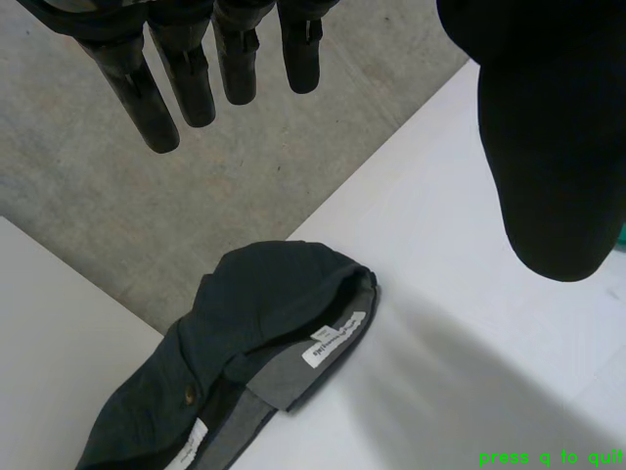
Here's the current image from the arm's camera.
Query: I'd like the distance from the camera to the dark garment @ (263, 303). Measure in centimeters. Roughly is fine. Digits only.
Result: 39
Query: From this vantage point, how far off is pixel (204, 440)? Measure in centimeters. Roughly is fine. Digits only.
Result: 37
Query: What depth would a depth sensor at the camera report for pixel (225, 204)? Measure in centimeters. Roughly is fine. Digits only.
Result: 66
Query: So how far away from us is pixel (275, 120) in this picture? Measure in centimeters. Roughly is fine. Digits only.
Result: 65
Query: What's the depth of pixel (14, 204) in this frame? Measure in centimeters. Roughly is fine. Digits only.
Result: 59
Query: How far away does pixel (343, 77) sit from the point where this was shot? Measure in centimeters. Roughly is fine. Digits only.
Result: 66
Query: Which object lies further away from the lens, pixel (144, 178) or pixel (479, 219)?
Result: pixel (144, 178)
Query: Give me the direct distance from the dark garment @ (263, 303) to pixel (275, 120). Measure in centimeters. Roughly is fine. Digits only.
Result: 37
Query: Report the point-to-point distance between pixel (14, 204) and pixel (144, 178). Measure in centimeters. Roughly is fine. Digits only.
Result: 19
